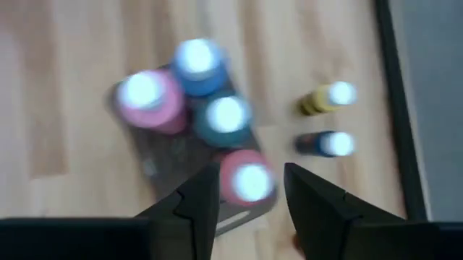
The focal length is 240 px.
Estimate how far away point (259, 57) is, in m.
0.355
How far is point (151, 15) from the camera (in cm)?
33.6
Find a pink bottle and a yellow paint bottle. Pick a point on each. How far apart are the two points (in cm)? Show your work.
Pink bottle: pixel (150, 94), depth ≈ 17.4 cm
Yellow paint bottle: pixel (333, 96), depth ≈ 26.6 cm
Difference across the image ≈ 17.7 cm
Depth difference = 26.6 - 17.4 = 9.2 cm
Total distance = √(difference across the image² + depth difference²) = √(17.7² + 9.2²) = 19.9 cm
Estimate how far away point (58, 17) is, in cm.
31.9
